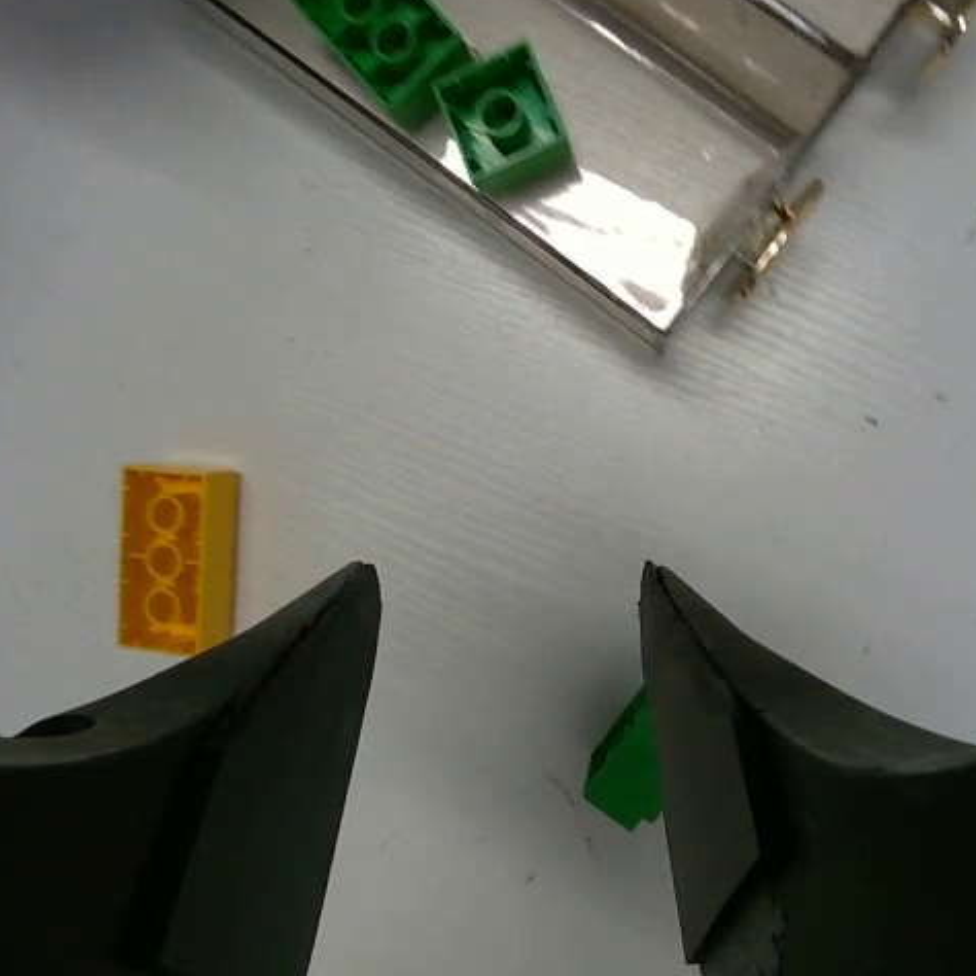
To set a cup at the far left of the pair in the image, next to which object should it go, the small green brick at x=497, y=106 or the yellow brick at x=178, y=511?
The yellow brick.
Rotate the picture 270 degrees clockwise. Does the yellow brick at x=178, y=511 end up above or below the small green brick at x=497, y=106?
Below.
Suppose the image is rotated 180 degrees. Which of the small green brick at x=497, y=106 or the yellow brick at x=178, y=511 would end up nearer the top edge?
The yellow brick.
